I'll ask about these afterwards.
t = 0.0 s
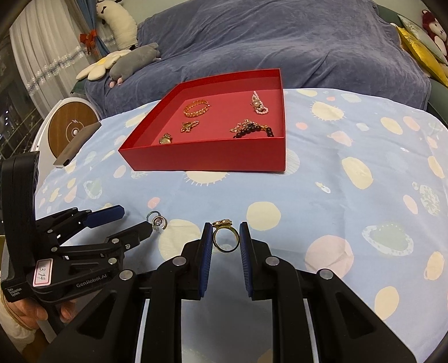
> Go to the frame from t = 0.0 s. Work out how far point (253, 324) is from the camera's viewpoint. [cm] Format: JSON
{"answer_cm": 11.0}
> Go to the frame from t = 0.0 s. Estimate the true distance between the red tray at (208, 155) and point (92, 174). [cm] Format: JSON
{"answer_cm": 28.4}
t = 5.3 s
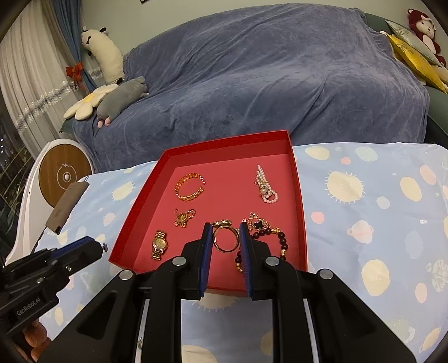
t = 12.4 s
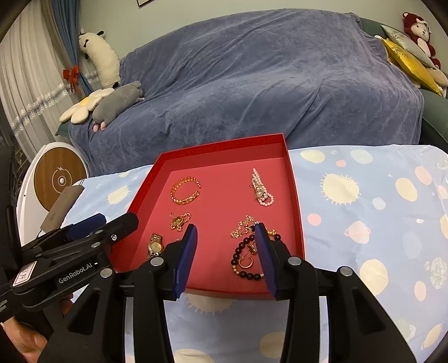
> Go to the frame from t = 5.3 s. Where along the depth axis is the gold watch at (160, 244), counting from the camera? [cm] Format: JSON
{"answer_cm": 23.5}
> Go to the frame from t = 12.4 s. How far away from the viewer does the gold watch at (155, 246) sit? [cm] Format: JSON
{"answer_cm": 23.0}
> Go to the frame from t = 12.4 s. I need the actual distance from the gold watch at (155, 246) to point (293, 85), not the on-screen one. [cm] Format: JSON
{"answer_cm": 74.8}
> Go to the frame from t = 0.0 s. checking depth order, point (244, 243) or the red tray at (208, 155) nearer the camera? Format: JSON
{"answer": "point (244, 243)"}
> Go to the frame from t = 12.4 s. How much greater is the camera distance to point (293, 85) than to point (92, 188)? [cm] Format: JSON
{"answer_cm": 19.4}
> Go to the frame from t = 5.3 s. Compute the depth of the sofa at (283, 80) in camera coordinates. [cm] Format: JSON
{"answer_cm": 62.6}
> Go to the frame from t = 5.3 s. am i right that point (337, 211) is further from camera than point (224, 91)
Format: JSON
{"answer": false}
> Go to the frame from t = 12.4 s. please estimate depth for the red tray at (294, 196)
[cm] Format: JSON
{"answer_cm": 19.1}
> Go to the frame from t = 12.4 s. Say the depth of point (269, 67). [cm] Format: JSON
{"answer_cm": 82.9}
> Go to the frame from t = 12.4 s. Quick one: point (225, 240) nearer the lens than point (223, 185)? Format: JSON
{"answer": true}
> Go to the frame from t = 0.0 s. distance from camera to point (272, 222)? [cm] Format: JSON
{"answer_cm": 16.7}
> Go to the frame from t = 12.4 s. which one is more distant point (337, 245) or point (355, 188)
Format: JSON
{"answer": "point (355, 188)"}
